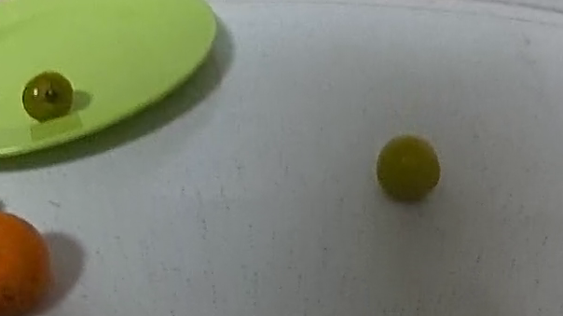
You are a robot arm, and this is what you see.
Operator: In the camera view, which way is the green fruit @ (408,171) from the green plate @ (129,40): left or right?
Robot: right
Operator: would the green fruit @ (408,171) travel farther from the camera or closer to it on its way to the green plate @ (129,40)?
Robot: farther
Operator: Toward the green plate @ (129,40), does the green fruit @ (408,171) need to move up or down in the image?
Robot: up
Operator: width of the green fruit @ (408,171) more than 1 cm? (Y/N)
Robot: Y
